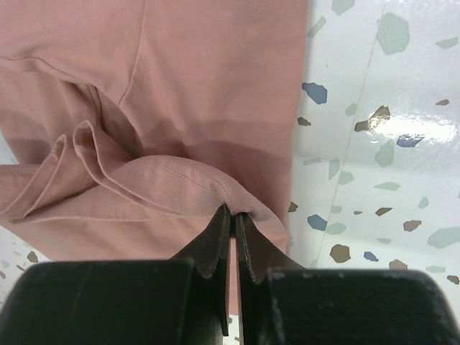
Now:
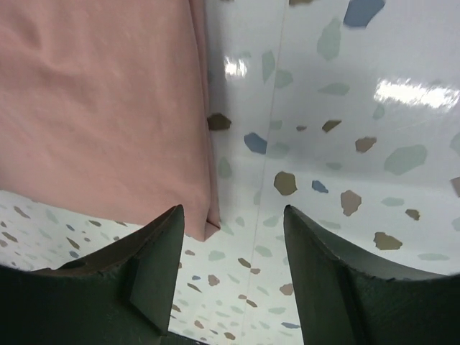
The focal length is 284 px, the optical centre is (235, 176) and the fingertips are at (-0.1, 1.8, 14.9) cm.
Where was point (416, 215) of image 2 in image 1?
[456, 281]
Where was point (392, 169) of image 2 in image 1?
[434, 244]
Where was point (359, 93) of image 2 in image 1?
[408, 190]
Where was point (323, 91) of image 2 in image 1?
[377, 187]
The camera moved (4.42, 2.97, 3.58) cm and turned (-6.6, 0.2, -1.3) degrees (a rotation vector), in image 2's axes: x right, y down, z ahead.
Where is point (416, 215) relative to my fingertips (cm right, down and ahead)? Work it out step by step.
Match in image 1: (456, 281)
Lens distortion: small
Corrected for the turn = (456, 281) rotated by (6.6, -0.2, 1.3) degrees = (445, 250)
Parallax in y = 250 - 215 = 35 px
Pixels from centre = 250 - 176 = 74 px
Depth = (focal length * move down - pixels from centre * move ahead) / parallax = (284 * 2.97 - 74 * 3.58) / 35 = (843.48 - 264.92) / 35 = 578.56 / 35 = 16.5 cm
Right of the camera ≈ 10.7 cm
Down from the camera ≈ 2.3 cm
Offset = (right, down, depth) - fingertips = (10.7, 2.3, 16.5) - (-0.1, 1.8, 14.9) = (10.8, 0.5, 1.6) cm
Between the fingers? no
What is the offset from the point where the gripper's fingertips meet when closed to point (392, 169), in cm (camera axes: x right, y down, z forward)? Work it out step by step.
Match in image 1: (434, 244)
Lens distortion: small
Corrected for the turn = (434, 244) rotated by (6.6, -0.2, 1.3) degrees = (427, 214)
Parallax in y = 214 - 169 = 45 px
Pixels from centre = 214 - 176 = 38 px
Depth = (focal length * move down - pixels from centre * move ahead) / parallax = (284 * 2.97 - 38 * 3.58) / 45 = (843.48 - 136.04) / 45 = 707.44 / 45 = 15.7 cm
Right of the camera = (x - centre x) * depth / focal length = (392 - 235) * 15.7 / 284 = 8.7 cm
Down from the camera = (y - centre y) * depth / focal length = (169 - 176) * 15.7 / 284 = -0.4 cm
Offset = (right, down, depth) - fingertips = (8.7, -0.4, 15.7) - (-0.1, 1.8, 14.9) = (8.8, -2.2, 0.8) cm
Between the fingers? no
